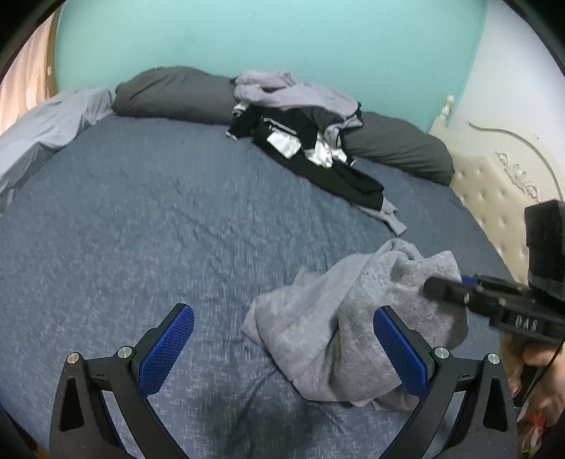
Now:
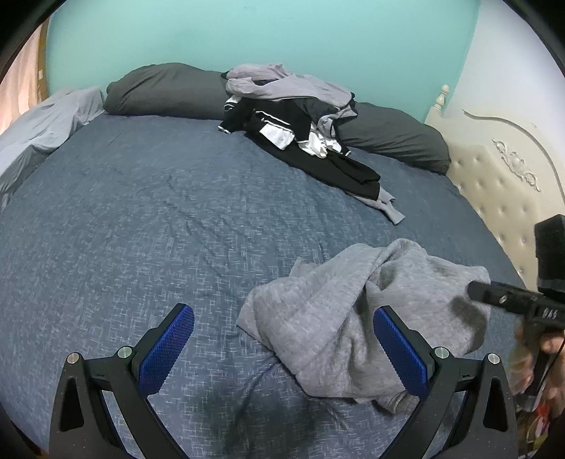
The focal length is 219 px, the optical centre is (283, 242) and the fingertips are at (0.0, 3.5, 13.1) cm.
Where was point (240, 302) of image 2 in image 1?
[245, 308]
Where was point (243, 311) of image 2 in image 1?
[247, 318]
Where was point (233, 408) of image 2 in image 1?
[236, 410]
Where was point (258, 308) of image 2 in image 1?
[258, 317]
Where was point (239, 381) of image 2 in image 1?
[242, 384]
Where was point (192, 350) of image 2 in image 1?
[197, 353]
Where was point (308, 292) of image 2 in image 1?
[304, 305]
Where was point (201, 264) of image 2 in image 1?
[208, 270]
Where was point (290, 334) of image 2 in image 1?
[285, 344]
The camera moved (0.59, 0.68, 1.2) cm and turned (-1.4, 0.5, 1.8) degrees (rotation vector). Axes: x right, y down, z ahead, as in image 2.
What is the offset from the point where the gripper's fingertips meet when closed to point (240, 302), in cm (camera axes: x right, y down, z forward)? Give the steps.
Match in image 1: (245, 308)
Lens distortion: small
Corrected for the turn = (245, 308) rotated by (1.4, -0.5, -1.8) degrees = (245, 303)
Parallax in x = 245 − 240 = 5 px, too small to triangulate
Depth by eye ≈ 32.6 cm
Right of the camera ≈ -6.7 cm
Down from the camera ≈ 9.3 cm
Offset = (right, down, depth) − fingertips = (-6.7, 9.3, 32.6) − (0.0, 3.5, 13.1) = (-6.7, 5.8, 19.5) cm
Would the fingertips close on that exact spot? no
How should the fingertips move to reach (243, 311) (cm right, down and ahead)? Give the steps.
Match in image 1: (247, 318)
Lens distortion: small
Corrected for the turn = (247, 318) rotated by (1.4, -0.5, -1.8) degrees = (248, 313)
Parallax in x = 248 − 243 = 5 px, too small to triangulate
Depth by eye ≈ 30.6 cm
Right of the camera ≈ -5.9 cm
Down from the camera ≈ 10.2 cm
Offset = (right, down, depth) − fingertips = (-5.9, 10.2, 30.6) − (0.0, 3.5, 13.1) = (-5.9, 6.7, 17.5) cm
Would the fingertips close on that exact spot? no
